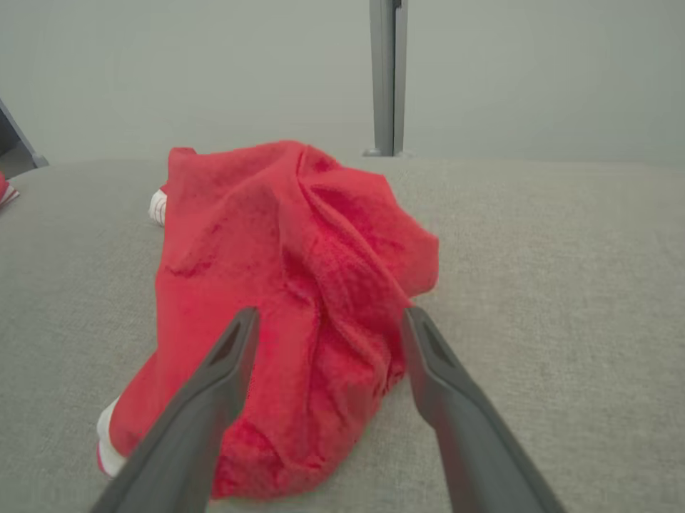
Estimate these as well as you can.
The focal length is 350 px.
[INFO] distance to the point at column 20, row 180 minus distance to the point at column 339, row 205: 0.357 m.
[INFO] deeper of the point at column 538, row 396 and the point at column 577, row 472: The point at column 538, row 396.
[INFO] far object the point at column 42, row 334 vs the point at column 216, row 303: The point at column 42, row 334.
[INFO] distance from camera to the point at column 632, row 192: 0.311 m.
